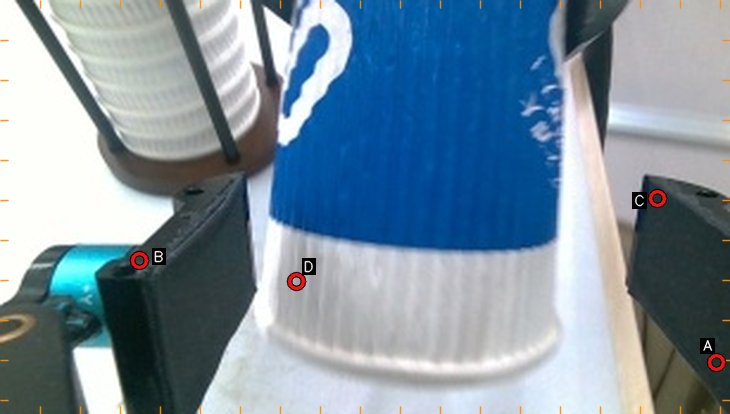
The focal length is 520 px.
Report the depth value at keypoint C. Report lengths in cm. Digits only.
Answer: 9.5
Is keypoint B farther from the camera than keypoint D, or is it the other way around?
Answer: keypoint D
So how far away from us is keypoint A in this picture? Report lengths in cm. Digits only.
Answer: 7.9
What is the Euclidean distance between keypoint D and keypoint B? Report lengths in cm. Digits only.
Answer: 3.2
